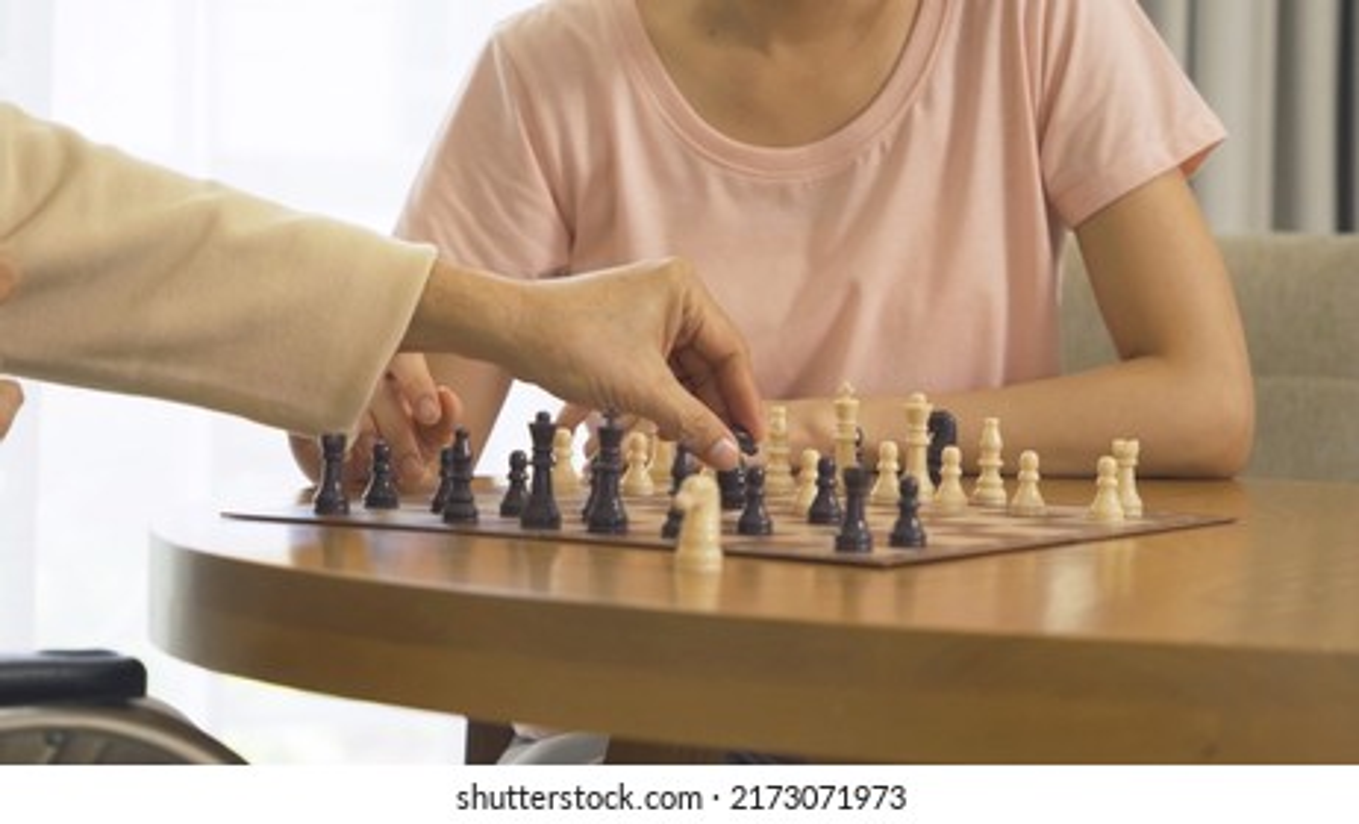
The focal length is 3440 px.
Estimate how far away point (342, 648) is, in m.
1.492
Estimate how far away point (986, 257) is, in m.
2.477
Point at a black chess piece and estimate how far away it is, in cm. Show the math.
Pixel: (607, 484)
Endpoints: (604, 534), (613, 416)
Size in pixels = √((613 - 604)² + (534 - 416)²) = 118 px
Actual size ≈ 5.9 cm
Distance = focal length × actual size / size in pixels = 3440 × 5.9 / 118 = 172.0 cm
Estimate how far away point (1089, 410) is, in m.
2.283
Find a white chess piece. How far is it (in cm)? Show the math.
Pixel: (919, 442)
Endpoints: (916, 392), (925, 501)
Size in pixels = √((925 - 916)² + (501 - 392)²) = 109 px
Actual size ≈ 6.4 cm
Distance = focal length × actual size / size in pixels = 3440 × 6.4 / 109 = 202.0 cm
